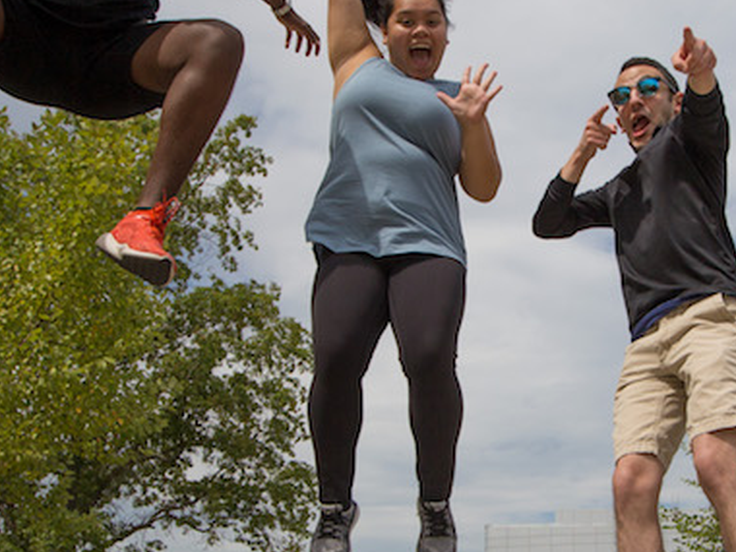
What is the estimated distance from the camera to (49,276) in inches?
563

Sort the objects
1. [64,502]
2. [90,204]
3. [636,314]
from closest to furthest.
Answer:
[636,314], [90,204], [64,502]

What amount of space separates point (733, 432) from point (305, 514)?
22445 millimetres

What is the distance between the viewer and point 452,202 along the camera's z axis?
14.7 feet

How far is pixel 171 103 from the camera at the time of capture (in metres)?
3.66

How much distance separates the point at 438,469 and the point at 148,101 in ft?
5.36

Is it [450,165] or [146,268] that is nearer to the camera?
[146,268]

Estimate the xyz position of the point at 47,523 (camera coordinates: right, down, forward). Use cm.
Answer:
(-563, 445, 2157)

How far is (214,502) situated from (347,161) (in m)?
22.1

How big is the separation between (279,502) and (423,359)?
72.2 feet

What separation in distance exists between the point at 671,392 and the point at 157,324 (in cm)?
1316

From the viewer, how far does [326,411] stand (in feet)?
14.0

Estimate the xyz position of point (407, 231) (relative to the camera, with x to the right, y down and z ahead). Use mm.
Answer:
(153, -161, 4240)

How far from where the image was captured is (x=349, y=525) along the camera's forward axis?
435 cm

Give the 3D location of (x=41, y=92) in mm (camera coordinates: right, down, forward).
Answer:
(-1003, -573, 3846)

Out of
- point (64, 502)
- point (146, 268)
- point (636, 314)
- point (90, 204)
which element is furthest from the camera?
point (64, 502)

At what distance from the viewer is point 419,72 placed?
477 centimetres

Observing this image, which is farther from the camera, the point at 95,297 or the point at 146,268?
the point at 95,297

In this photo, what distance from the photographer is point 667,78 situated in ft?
15.3

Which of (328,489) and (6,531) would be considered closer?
(328,489)

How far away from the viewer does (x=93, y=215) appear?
1434 centimetres

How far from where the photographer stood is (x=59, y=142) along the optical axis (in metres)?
17.1

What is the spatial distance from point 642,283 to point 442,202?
2.67ft
